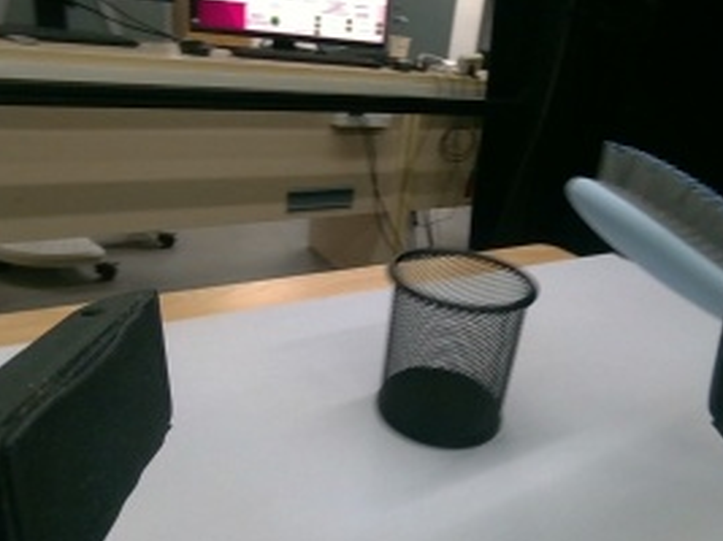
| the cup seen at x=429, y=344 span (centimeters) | 12.1 |
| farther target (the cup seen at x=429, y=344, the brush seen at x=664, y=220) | cup |
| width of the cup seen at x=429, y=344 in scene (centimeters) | 7.2 |
